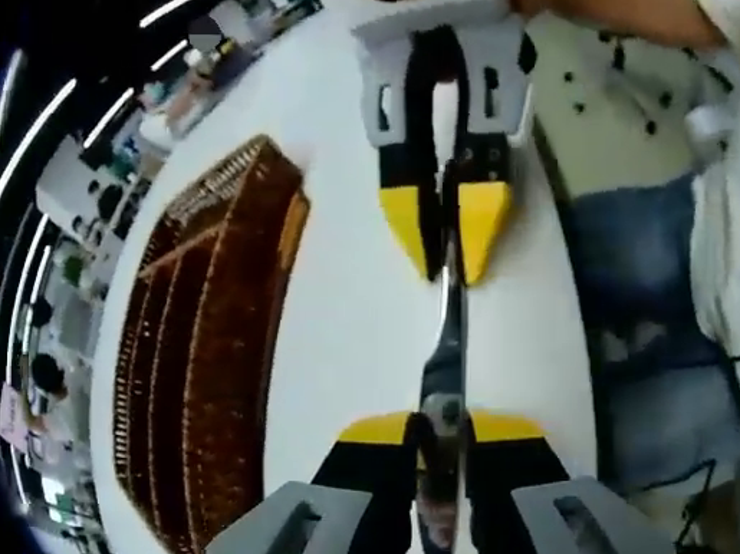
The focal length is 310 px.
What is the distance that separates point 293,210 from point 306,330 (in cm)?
9.9

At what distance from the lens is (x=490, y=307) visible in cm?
13.3

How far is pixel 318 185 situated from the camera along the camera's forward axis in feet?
0.808

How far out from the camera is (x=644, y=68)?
840mm

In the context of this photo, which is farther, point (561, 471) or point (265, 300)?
point (265, 300)

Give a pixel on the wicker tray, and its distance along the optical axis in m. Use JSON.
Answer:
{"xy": [282, 260], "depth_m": 0.216}

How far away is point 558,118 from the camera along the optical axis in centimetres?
100.5

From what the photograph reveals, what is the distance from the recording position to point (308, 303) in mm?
194

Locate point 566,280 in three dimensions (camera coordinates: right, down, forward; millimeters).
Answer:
(90, 1, 119)

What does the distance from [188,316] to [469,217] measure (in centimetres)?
23.7

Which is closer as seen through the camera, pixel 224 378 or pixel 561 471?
pixel 561 471

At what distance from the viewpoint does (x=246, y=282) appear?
199 mm

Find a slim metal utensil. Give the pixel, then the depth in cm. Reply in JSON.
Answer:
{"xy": [446, 317], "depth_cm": 14.3}

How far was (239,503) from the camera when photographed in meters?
0.144

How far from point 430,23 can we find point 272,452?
25.0 centimetres

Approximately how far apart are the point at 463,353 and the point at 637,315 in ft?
1.057

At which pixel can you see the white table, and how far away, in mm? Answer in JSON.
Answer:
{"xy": [354, 360], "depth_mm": 160}

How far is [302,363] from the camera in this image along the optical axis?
177 millimetres

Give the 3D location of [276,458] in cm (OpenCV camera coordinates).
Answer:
(-6.3, 11.1, 16.0)

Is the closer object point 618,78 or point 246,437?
point 246,437
